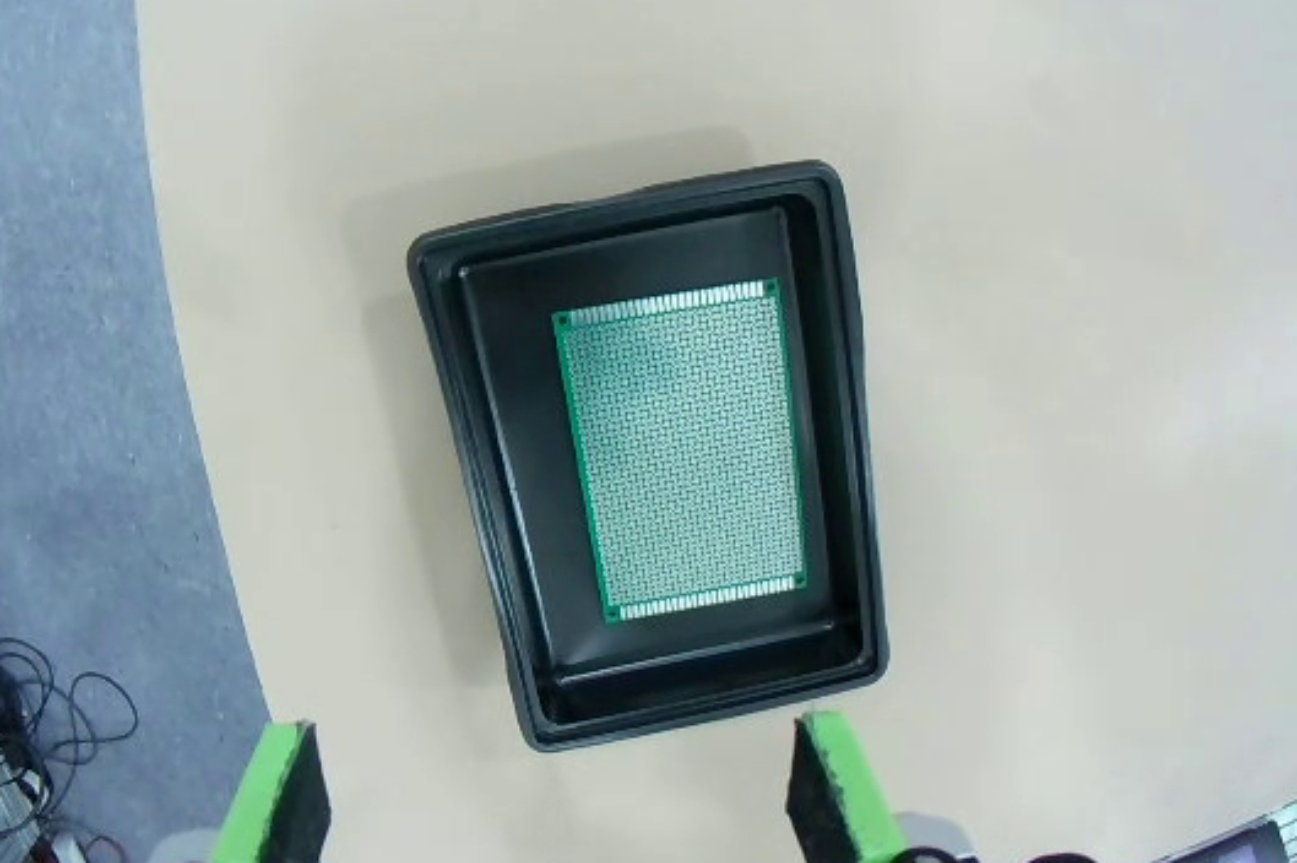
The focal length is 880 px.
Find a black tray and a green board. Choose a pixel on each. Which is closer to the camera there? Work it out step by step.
Black tray: pixel (592, 680), depth: about 33.5 cm
Green board: pixel (673, 378), depth: about 30.4 cm
Depths: 30.4 < 33.5
Answer: green board
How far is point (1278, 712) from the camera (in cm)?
36.9
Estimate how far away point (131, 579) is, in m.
1.253
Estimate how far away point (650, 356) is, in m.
0.301
